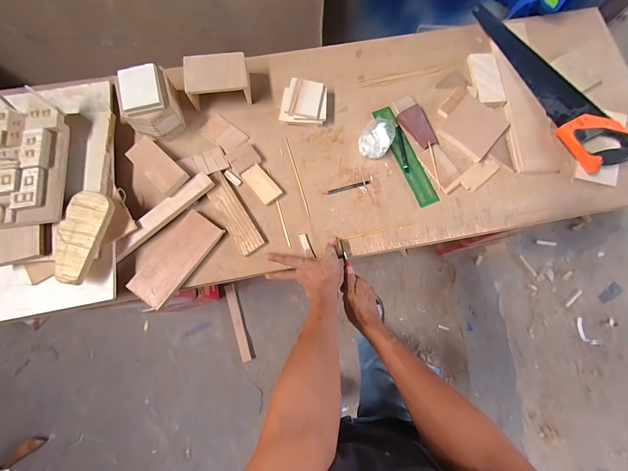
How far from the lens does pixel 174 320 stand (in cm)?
125.8

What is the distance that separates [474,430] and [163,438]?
130.9cm

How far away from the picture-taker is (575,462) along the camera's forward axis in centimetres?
113.6

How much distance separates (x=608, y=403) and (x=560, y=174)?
1307 millimetres

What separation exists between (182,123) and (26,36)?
0.692m

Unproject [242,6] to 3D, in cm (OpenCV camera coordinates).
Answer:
(-20.2, -64.3, 77.0)

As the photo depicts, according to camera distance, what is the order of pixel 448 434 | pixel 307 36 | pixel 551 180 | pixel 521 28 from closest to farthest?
pixel 448 434, pixel 551 180, pixel 521 28, pixel 307 36

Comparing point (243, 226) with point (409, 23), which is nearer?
point (243, 226)

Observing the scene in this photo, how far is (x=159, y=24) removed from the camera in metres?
0.773

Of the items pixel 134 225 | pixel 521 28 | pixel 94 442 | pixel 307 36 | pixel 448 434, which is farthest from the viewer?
pixel 94 442

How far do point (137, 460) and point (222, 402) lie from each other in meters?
0.379

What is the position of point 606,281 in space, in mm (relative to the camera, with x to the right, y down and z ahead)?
(1421, 224, 1333)

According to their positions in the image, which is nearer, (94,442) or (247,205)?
(247,205)

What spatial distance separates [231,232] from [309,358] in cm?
31.9

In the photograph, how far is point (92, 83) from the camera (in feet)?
2.052

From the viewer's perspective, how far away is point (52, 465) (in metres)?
1.114

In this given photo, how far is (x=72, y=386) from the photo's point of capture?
1.180 metres

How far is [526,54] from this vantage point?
2.162 ft

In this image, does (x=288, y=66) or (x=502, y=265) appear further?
(x=502, y=265)

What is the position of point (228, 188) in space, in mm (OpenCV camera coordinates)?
(-184, -100, 589)

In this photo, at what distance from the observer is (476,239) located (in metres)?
1.028

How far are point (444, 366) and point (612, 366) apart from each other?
762 mm

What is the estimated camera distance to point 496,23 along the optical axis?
2.209ft
